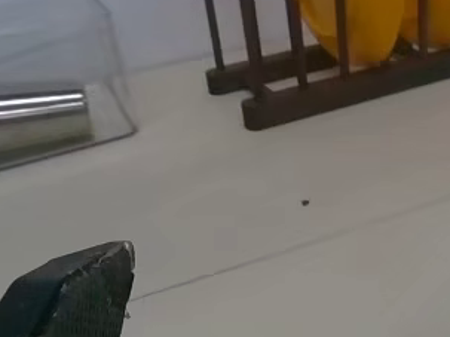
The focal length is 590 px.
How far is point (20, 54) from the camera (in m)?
0.551
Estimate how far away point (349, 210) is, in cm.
32.3
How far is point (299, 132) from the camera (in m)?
0.424
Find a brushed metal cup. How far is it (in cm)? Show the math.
Location: (18, 120)
Edges: (19, 84), (22, 157)
Size in pixels = sqrt((22 - 19)^2 + (157 - 84)^2) = 73 px
Real size ≈ 5.4 cm
Depth = focal length * real size / size in pixels = 590 * 5.4 / 73 = 43.6 cm
